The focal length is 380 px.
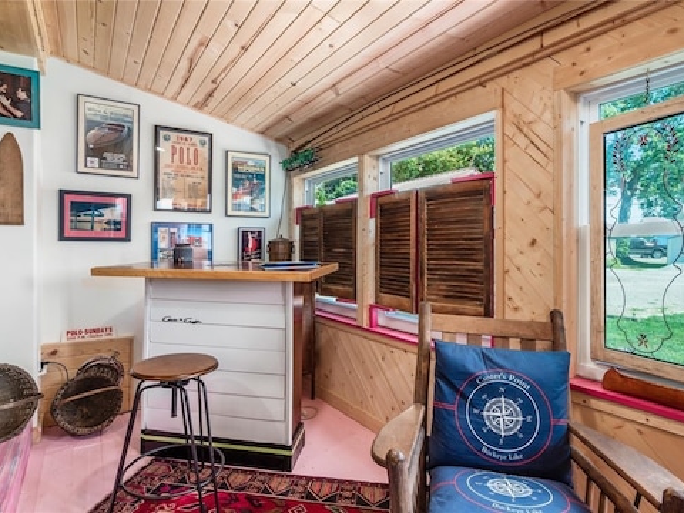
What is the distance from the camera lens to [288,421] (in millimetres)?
2193

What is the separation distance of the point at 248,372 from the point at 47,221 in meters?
1.94

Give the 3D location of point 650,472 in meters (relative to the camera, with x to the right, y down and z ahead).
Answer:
(0.82, 0.57, 1.02)

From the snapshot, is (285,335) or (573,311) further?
(285,335)

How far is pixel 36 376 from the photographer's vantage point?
8.01 feet

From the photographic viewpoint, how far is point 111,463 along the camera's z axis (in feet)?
7.23

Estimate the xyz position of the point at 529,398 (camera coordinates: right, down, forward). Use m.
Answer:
(0.67, 0.51, 1.36)

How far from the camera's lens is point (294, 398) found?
228 centimetres

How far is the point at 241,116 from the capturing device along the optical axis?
3232 mm

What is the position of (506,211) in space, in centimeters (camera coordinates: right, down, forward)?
(83, -22, 192)

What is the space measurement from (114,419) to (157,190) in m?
1.76

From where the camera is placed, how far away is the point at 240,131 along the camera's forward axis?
11.5ft

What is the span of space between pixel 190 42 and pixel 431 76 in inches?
56.1

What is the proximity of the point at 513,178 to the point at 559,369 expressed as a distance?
0.94 m

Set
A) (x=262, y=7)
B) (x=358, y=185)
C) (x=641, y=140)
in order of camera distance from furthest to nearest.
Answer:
1. (x=358, y=185)
2. (x=262, y=7)
3. (x=641, y=140)

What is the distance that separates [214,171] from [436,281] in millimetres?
2220

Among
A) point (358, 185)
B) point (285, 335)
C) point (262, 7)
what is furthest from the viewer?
point (358, 185)

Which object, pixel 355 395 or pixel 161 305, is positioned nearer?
pixel 161 305

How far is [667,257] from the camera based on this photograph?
1476 mm

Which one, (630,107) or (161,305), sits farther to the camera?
(161,305)

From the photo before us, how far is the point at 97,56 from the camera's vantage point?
8.62 feet

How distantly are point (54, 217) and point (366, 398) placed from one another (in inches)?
104

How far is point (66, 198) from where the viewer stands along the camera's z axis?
280cm
